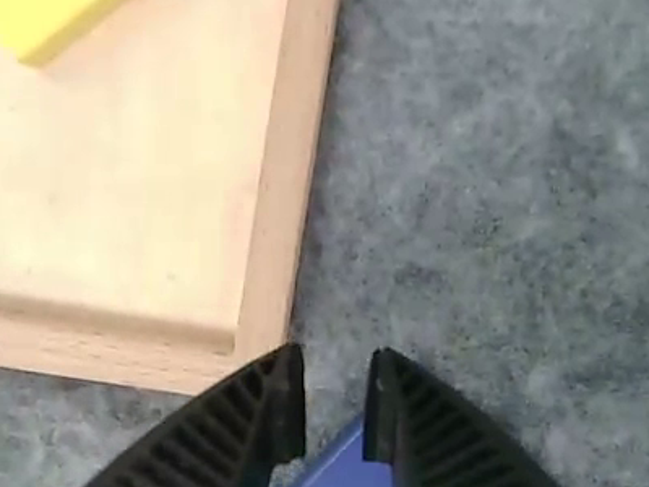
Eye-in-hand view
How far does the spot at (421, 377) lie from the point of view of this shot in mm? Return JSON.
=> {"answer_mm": 124}
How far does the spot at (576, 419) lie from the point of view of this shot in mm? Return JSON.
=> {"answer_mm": 161}
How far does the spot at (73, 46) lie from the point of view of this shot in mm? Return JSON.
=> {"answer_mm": 158}
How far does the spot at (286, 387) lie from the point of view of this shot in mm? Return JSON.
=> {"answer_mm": 117}
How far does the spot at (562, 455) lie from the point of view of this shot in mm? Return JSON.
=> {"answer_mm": 162}
